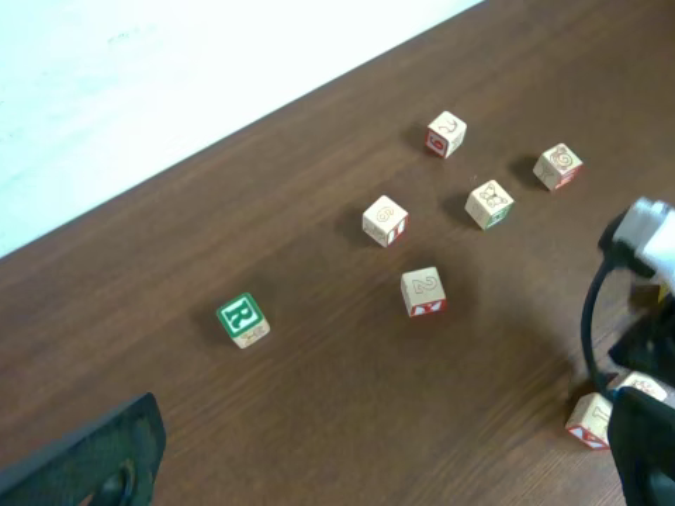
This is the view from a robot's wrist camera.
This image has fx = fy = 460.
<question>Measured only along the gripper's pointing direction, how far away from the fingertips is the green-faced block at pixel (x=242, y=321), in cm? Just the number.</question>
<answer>23.7</answer>
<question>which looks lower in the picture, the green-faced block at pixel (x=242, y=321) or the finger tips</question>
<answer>the finger tips</answer>
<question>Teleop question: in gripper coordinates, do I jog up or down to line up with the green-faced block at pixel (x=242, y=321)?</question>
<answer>down</answer>
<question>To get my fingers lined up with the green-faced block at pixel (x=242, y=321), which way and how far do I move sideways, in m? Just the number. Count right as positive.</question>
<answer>-0.119</answer>
